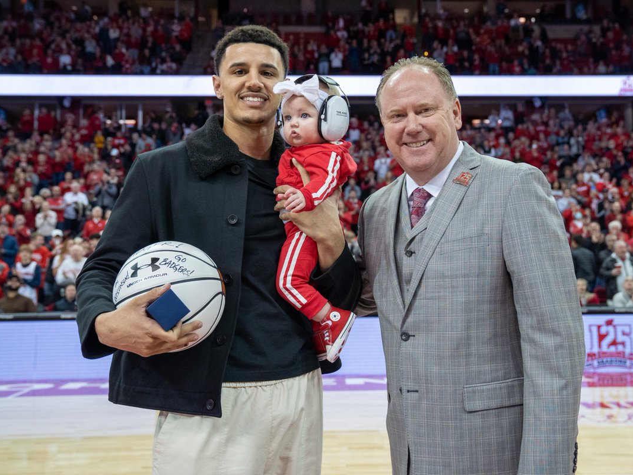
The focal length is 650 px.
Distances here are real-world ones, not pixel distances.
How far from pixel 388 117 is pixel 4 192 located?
14.5m

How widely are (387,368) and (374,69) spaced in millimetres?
18080

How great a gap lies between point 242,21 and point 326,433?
18.5m

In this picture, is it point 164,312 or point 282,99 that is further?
point 282,99

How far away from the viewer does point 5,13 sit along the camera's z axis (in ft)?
72.5

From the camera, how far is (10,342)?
781cm

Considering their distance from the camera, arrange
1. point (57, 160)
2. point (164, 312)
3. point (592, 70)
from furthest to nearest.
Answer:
point (592, 70)
point (57, 160)
point (164, 312)

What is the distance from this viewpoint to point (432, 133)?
238cm

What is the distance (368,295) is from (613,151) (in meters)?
16.1

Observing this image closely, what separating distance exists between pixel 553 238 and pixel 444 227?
37cm

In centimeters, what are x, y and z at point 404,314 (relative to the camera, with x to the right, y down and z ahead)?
(31, 28, 232)

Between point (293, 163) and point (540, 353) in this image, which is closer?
point (540, 353)

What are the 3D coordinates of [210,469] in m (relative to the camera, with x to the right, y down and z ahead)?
(-0.37, 0.82, 2.30)

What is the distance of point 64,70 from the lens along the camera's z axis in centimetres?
1897

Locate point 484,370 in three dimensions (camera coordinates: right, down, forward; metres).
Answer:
(0.57, 0.45, 2.21)

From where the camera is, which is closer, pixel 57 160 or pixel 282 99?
pixel 282 99

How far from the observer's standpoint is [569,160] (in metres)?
17.2

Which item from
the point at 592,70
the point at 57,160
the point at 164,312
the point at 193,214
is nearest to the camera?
the point at 164,312

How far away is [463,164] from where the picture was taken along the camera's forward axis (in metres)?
2.45

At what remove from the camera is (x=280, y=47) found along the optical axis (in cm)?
283

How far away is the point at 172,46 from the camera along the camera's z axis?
20.6 metres

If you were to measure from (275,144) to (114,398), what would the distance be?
1.25 meters

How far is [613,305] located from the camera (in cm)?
897
